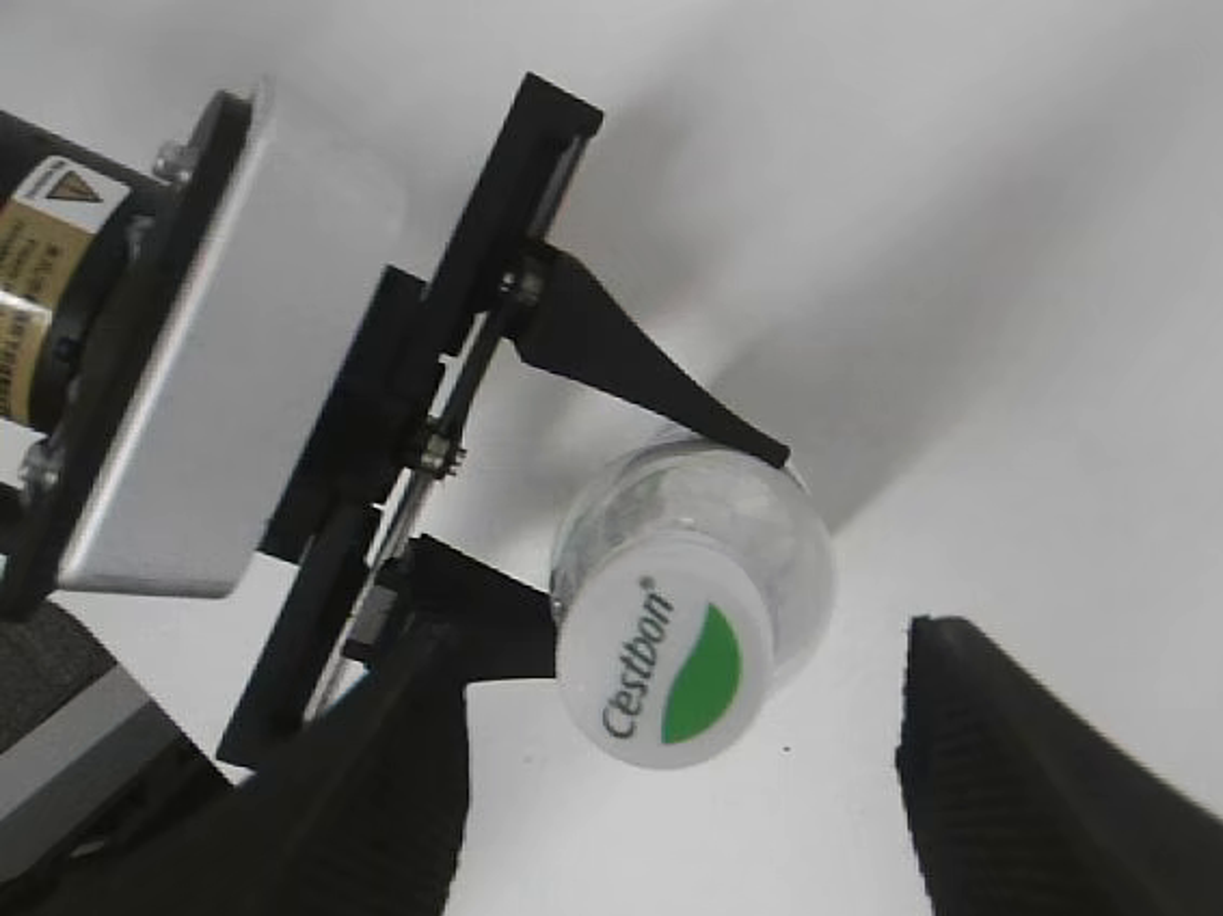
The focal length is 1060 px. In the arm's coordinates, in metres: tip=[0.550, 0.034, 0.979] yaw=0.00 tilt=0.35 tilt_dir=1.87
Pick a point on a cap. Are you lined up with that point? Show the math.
Cap: at (664, 659)
Spot straight below the gripper: (704, 640)
Error right in the image ≈ -0.006 m
Error up in the image ≈ -0.003 m
Image right, in the arm's axes = (cos(yaw), sin(yaw)) = (cos(0.00), sin(0.00)) = (1.000, 0.000)
Image up, in the arm's axes = (-sin(yaw), cos(yaw)) = (0.000, 1.000)
Move = error right × image right + error up × image up = -0.006 × (1.000, 0.000) + (-0.003) × (0.000, 1.000) = (-0.006, -0.003) m
Target = tip + move = (0.550, 0.034) + (-0.006, -0.003) = (0.544, 0.031) m
Distance to move = √((-0.006)² + (-0.003)²) = 0.007 m
Lined up (within 0.02 m)? 0.007 < 0.02, so yes
